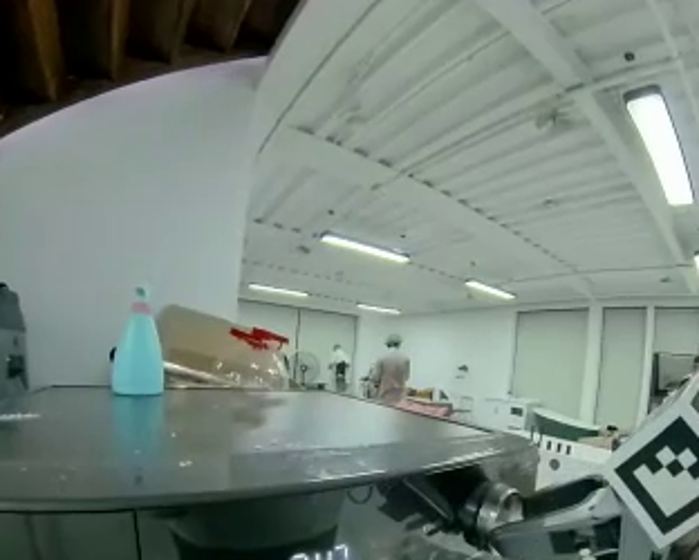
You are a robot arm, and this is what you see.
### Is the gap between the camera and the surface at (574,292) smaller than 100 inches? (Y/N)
N

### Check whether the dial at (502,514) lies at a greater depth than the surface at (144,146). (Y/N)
N

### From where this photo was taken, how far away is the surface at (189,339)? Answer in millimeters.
Somewhere near 1381 millimeters.

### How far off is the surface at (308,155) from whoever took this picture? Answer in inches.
That's 108.5 inches.

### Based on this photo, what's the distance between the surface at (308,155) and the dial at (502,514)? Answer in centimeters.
Best guess: 282.8 centimeters.

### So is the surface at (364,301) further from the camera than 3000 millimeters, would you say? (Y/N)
Y

